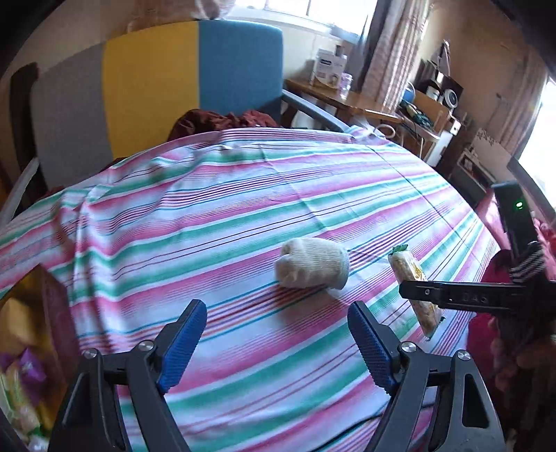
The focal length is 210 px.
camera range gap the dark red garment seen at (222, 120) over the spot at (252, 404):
36.0 cm
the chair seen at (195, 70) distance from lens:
55.3 cm
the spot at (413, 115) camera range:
119.4 cm
